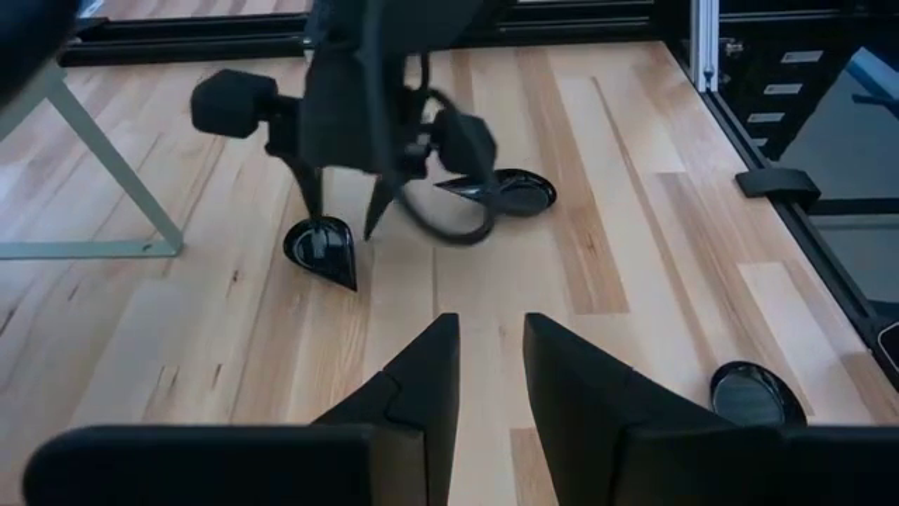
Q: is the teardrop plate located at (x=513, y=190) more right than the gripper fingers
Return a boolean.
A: true
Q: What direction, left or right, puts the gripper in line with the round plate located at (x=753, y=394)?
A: right
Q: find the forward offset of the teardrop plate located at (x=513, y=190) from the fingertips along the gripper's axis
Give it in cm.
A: 26.7 cm
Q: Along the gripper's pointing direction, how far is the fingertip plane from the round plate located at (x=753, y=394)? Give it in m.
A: 0.122 m
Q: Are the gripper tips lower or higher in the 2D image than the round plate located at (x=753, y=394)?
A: higher
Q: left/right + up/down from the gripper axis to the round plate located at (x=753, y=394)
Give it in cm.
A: right by 16.4 cm; down by 10.8 cm
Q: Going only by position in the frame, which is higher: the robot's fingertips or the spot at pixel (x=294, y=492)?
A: the robot's fingertips
